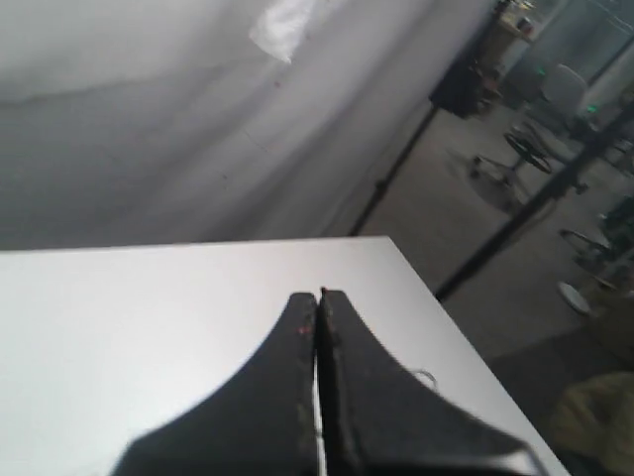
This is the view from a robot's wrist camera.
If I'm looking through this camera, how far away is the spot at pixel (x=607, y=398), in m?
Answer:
1.398m
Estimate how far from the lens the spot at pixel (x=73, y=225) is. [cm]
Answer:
81.2cm
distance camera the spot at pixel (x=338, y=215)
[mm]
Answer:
1513mm
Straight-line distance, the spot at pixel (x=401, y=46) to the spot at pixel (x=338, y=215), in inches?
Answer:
22.6in
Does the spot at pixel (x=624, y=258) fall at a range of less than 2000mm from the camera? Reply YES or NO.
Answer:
NO
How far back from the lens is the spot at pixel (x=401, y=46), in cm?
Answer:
110.2cm
